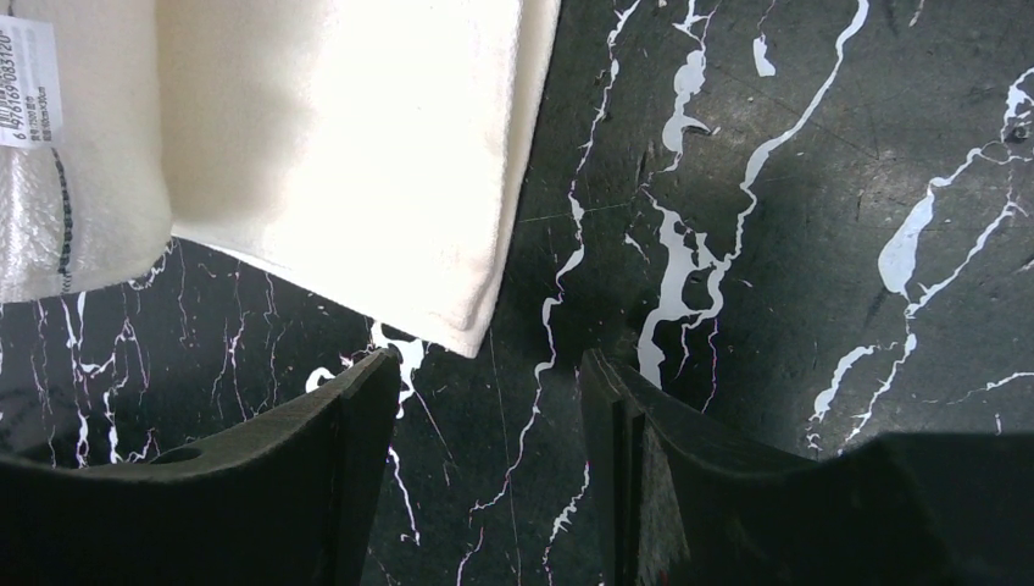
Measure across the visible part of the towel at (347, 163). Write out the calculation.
True size: about 13.8 cm
Opposite edges: (63, 139), (520, 178)
Size in the image = sqrt((520 - 63)^2 + (178 - 139)^2) = 459 px
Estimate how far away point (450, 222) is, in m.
0.193
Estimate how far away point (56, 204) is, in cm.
15.4
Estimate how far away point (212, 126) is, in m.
0.223
